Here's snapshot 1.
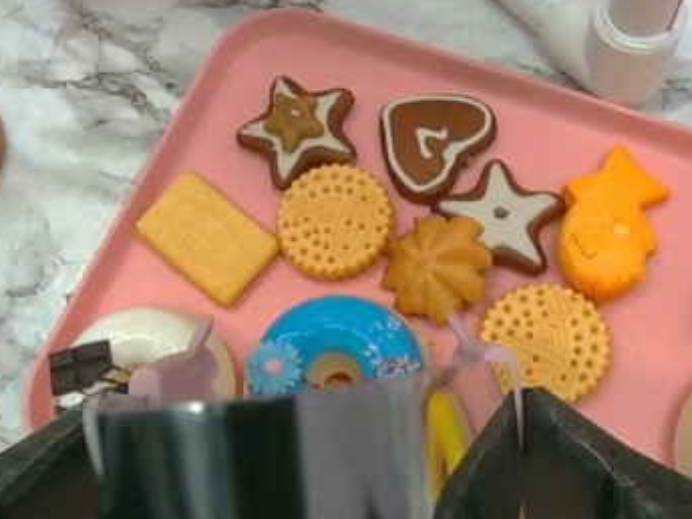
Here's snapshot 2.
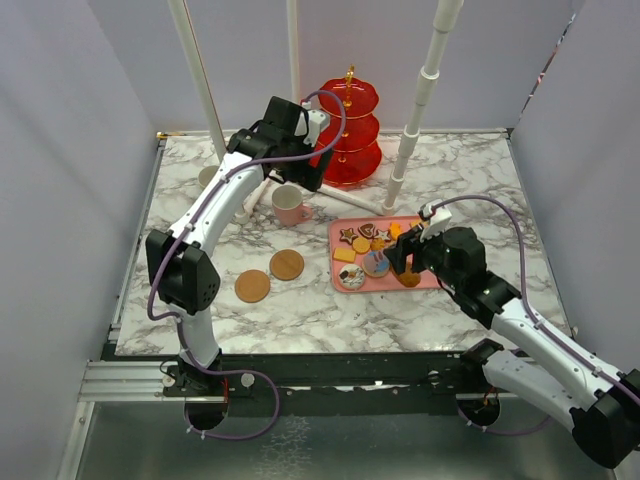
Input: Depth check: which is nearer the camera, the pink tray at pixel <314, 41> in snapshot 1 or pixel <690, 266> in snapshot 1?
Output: Pixel <690, 266> in snapshot 1
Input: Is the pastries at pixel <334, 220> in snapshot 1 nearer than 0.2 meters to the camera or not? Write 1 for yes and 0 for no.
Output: 0
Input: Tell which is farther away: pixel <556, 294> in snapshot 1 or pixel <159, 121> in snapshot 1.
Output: Pixel <159, 121> in snapshot 1
